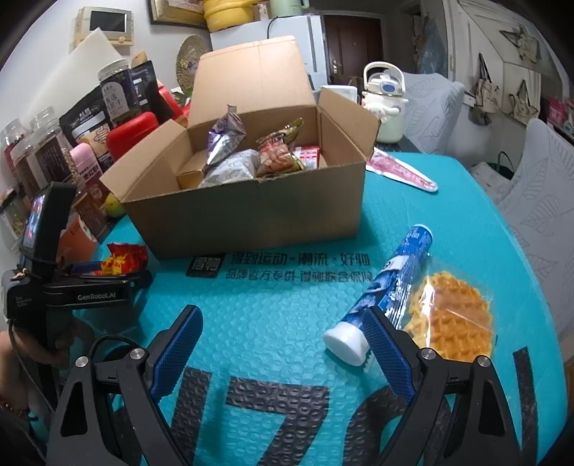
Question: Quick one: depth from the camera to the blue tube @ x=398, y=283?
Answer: It's 14.2 cm away.

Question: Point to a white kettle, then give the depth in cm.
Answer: x=386, y=104, 35.0 cm

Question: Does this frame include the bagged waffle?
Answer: Yes.

